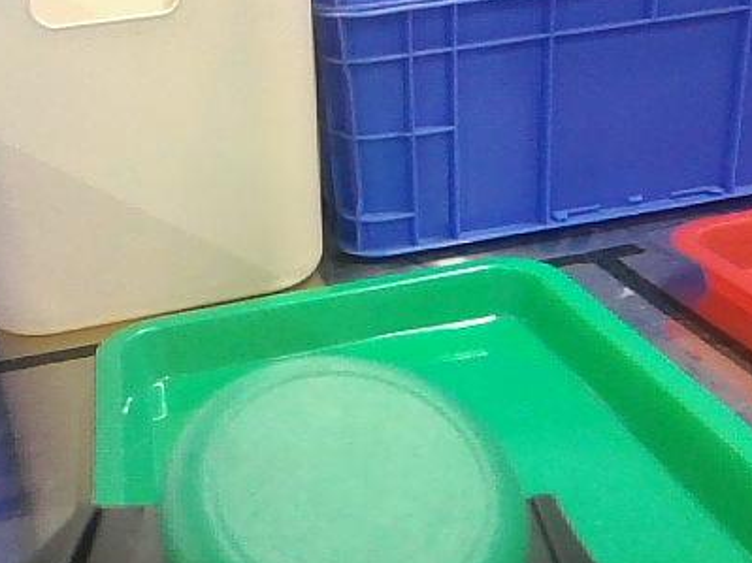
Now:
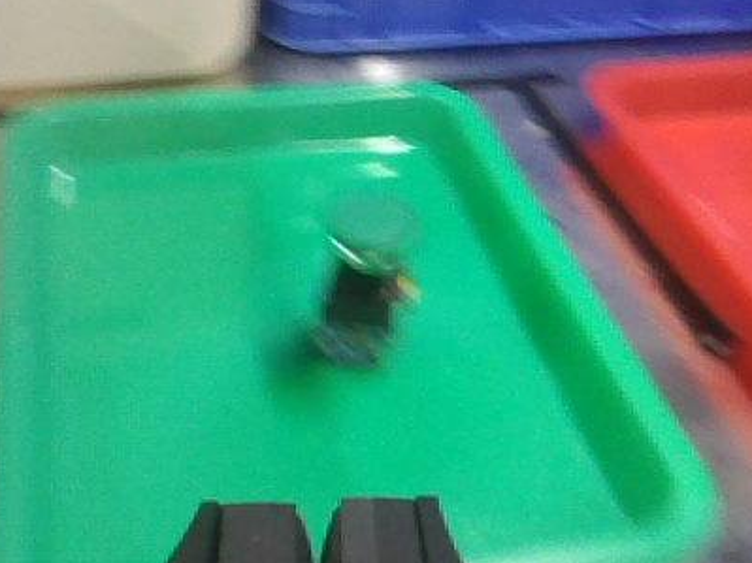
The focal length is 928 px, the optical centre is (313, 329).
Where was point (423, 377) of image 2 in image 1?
hidden
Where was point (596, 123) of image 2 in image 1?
[693, 276]
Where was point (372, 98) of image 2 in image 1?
[457, 278]
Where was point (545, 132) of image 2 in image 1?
[639, 293]
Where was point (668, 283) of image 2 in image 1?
out of view
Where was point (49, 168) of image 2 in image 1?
[144, 376]
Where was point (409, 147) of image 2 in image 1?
[501, 319]
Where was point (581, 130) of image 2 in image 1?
[677, 287]
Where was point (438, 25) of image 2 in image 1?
[510, 216]
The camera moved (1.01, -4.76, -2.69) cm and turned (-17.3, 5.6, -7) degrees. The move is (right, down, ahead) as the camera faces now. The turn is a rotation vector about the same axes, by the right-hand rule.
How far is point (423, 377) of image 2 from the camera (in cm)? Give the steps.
In image 1: hidden, so can't triangulate
Depth by eye: about 42.0 cm
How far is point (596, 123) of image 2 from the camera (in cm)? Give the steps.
In image 1: (693, 276)
Lens distortion: small
Corrected for the turn = (693, 276) rotated by (17.3, -5.6, 7) degrees = (630, 33)
Shift in y = 33 - 123 = -90 px
Pixels from centre = 33 - 329 = -296 px
Depth = (focal length * move down - pixels from centre * move ahead) / shift = (928 * (-4.76) - (-296) * (-2.69)) / (-90) = (-4417.28 - 796.24) / (-90) = -5213.52 / (-90) = 57.9 cm
